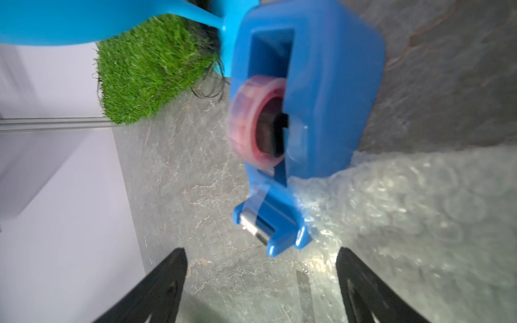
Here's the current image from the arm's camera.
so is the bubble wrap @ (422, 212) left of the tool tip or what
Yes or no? No.
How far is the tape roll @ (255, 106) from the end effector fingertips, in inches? Around 2.9 inches.
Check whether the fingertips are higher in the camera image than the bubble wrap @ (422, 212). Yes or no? No.
